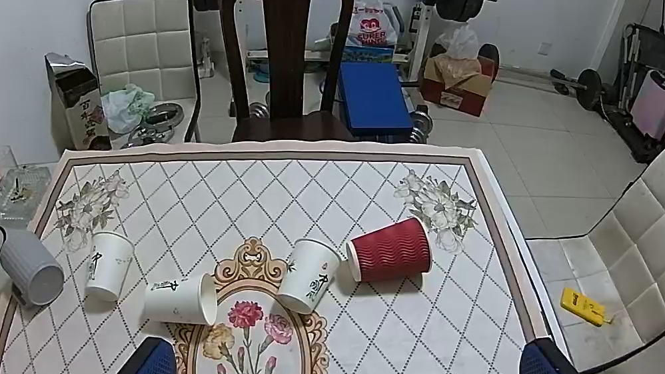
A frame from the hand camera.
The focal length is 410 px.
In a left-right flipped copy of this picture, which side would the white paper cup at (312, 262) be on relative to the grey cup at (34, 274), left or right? left
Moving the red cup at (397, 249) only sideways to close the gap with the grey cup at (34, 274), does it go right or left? left
